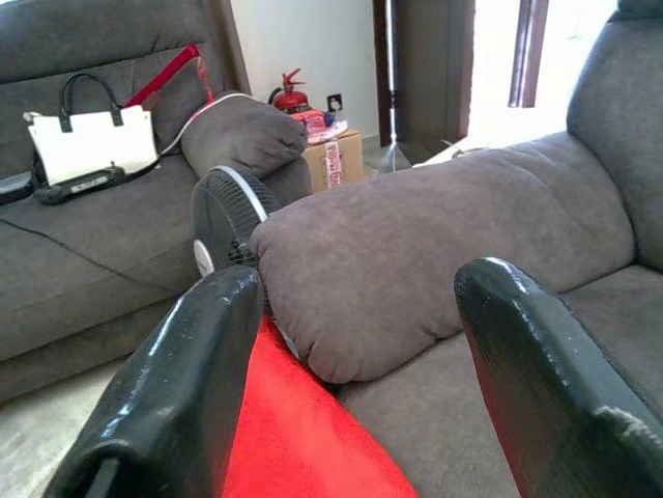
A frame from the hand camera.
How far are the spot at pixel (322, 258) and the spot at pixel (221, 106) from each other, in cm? 84.3 cm
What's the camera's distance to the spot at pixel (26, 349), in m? 0.902 m
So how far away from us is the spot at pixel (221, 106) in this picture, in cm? 117.5 cm
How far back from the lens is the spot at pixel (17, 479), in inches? 34.3 in
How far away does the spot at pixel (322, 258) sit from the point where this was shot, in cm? 49.8 cm
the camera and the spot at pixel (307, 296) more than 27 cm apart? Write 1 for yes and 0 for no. 1
